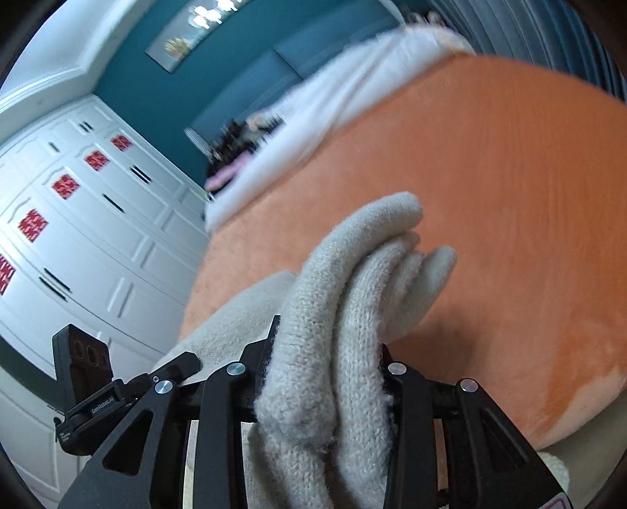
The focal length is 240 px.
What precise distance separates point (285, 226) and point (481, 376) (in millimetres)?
662

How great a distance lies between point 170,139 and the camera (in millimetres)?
1755

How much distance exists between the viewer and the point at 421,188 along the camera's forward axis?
466 mm

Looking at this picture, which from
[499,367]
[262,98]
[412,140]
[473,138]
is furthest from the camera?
[262,98]

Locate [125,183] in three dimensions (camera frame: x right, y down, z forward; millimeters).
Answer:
(-1517, -654, 1448)

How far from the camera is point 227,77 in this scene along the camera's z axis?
1383mm

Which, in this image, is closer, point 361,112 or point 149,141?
point 361,112

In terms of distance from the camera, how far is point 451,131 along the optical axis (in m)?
0.496

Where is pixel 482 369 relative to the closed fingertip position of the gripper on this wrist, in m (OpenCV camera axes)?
(0.205, 0.091, 0.097)

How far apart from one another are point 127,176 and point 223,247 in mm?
1376

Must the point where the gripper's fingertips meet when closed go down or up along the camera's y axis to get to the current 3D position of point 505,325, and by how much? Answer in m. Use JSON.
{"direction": "down", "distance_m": 0.041}

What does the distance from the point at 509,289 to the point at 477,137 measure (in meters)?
0.397

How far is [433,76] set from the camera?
75.8cm

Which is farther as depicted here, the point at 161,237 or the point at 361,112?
the point at 161,237

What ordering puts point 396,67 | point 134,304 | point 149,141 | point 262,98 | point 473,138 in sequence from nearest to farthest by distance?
point 473,138, point 396,67, point 134,304, point 262,98, point 149,141

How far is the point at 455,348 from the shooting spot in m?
0.266

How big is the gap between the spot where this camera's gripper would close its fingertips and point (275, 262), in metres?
0.558

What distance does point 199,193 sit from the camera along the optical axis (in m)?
2.136

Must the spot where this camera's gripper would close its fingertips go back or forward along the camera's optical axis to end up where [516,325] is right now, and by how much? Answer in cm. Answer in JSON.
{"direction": "forward", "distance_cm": 9.3}

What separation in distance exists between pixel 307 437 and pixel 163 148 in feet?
8.375

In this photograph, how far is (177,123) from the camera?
1637 mm

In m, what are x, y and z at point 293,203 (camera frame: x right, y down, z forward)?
(-0.073, -0.210, 0.814)

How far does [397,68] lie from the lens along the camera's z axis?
816 millimetres

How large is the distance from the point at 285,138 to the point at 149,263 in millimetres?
1256

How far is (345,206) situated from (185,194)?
6.382 feet

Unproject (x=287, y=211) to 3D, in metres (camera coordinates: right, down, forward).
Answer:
(-0.093, -0.179, 0.810)

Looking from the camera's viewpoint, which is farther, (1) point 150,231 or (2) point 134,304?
(1) point 150,231
